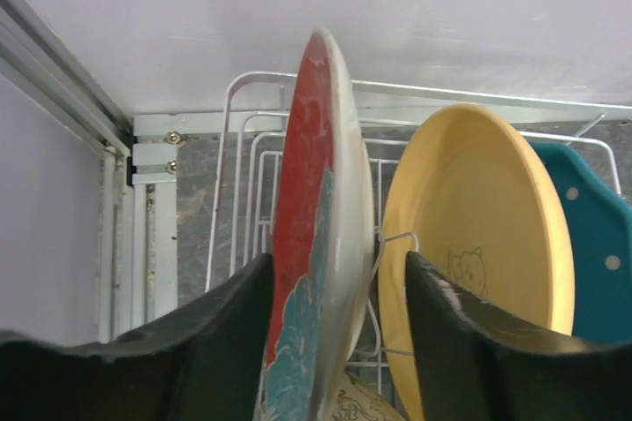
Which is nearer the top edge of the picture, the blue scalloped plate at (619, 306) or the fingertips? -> The fingertips are nearer the top of the picture than the blue scalloped plate at (619, 306).
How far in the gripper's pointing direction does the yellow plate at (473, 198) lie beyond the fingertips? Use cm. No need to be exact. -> 6 cm in the pointing direction.
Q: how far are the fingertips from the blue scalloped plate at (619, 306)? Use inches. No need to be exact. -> The blue scalloped plate at (619, 306) is 5 in away.
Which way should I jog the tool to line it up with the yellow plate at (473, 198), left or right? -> The yellow plate at (473, 198)? right.
